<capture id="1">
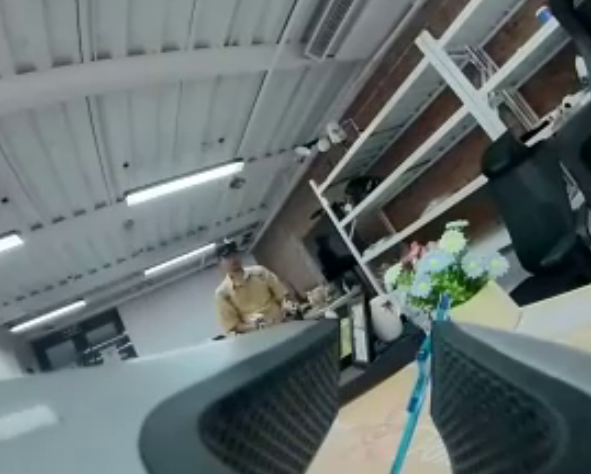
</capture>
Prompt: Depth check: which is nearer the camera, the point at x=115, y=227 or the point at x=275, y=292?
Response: the point at x=275, y=292

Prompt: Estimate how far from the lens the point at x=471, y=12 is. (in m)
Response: 1.40 m

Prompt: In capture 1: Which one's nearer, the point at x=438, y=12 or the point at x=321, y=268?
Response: the point at x=438, y=12

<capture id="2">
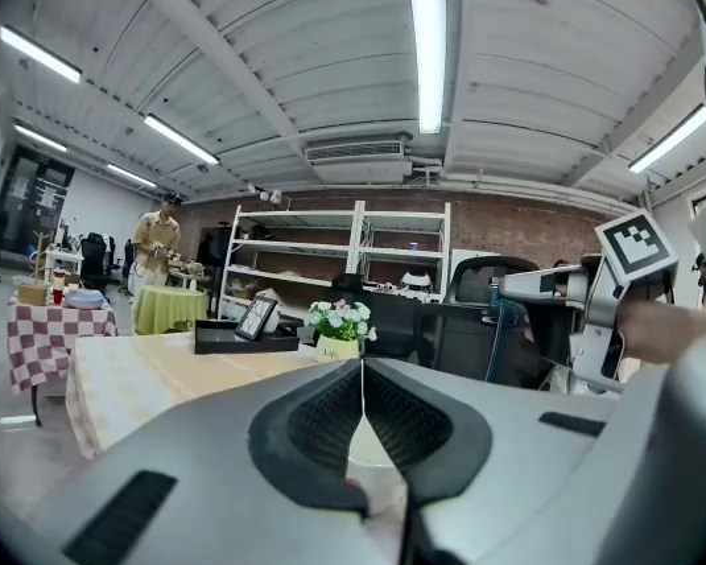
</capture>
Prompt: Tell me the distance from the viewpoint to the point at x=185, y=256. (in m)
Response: 3.87 m

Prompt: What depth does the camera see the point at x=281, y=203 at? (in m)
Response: 2.71 m

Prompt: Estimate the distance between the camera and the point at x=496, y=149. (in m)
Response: 1.81 m

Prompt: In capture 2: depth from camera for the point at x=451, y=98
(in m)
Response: 1.26 m

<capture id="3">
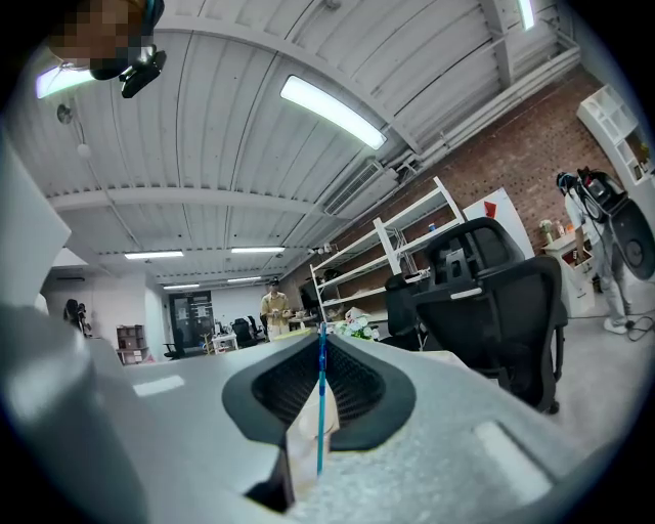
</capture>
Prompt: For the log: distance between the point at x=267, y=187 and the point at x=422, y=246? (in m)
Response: 2.50 m

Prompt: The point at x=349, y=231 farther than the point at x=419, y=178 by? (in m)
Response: 1.24 m

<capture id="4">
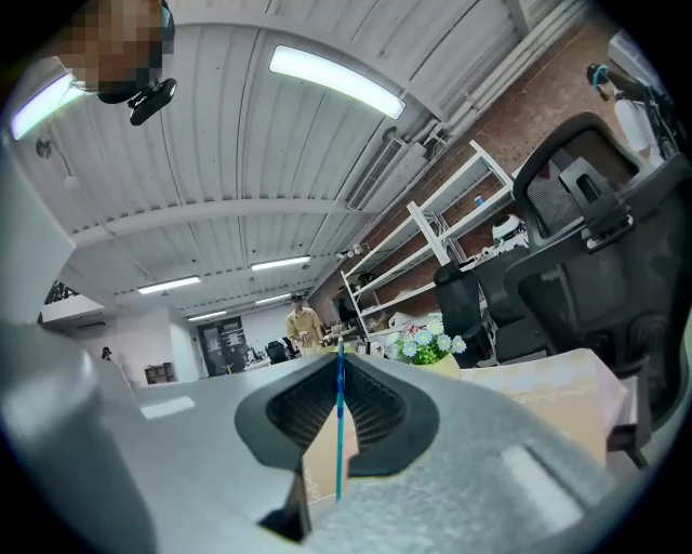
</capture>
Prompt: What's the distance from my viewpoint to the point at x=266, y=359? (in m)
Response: 3.37 m

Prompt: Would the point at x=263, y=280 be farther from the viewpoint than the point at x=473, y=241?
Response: yes

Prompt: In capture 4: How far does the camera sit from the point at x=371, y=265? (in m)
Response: 3.15 m

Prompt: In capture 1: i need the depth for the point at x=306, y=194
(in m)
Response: 4.67 m

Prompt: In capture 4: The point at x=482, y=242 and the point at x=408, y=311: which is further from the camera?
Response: the point at x=408, y=311

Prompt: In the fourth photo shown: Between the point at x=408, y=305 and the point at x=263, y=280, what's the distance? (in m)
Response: 3.75 m

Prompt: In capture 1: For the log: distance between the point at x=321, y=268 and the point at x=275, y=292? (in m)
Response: 1.77 m

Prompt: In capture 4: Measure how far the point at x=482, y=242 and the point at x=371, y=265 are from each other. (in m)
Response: 1.92 m

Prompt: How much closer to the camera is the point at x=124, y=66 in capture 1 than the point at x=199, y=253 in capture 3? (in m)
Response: 1.18 m

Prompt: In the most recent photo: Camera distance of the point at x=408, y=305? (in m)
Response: 2.64 m

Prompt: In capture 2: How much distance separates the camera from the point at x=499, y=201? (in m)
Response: 2.24 m

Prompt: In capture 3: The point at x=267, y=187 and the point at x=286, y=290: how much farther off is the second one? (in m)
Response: 3.51 m

